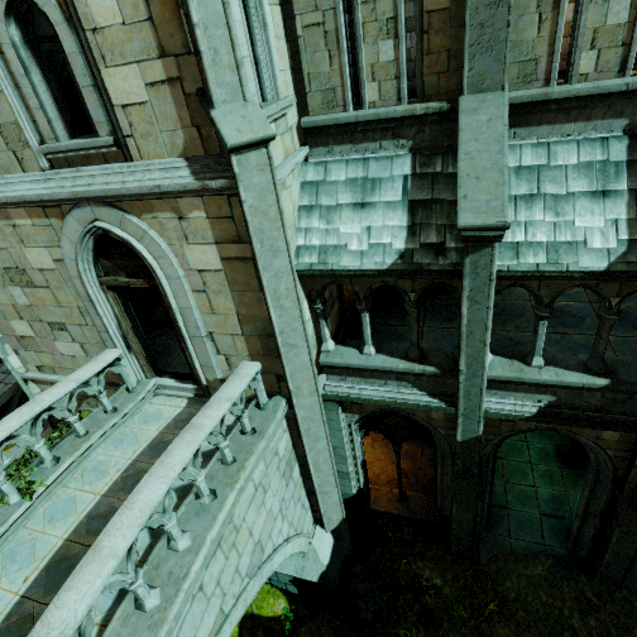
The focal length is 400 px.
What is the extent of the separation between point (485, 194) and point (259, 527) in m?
6.68

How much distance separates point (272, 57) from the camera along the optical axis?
20.1ft

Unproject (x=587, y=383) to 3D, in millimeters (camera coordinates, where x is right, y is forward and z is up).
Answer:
(4771, 7432, -1124)

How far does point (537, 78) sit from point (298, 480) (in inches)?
346

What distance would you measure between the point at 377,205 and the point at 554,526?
10.2 meters

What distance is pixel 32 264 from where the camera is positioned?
7733mm

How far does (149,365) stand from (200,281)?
3.05m

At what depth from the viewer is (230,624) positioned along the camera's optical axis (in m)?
6.48

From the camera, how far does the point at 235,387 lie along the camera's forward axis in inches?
259

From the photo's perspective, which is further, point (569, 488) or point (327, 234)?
point (569, 488)

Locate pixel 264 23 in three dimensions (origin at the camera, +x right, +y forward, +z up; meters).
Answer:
(-0.83, 5.86, 4.56)

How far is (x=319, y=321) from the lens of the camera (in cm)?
869

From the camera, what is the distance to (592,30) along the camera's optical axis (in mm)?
5563

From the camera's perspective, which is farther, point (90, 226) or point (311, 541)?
point (311, 541)

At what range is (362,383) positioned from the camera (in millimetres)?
9144

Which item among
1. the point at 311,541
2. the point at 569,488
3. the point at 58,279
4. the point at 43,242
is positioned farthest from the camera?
the point at 569,488

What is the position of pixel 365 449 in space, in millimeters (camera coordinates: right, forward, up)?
(1537, 13727, -4232)

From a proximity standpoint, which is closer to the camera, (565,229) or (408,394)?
(565,229)

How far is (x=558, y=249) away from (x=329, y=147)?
430 centimetres

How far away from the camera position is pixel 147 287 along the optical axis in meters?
7.36

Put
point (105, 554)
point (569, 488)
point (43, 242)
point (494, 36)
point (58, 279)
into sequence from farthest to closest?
1. point (569, 488)
2. point (58, 279)
3. point (43, 242)
4. point (494, 36)
5. point (105, 554)

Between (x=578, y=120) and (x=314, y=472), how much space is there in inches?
320

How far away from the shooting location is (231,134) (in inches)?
192
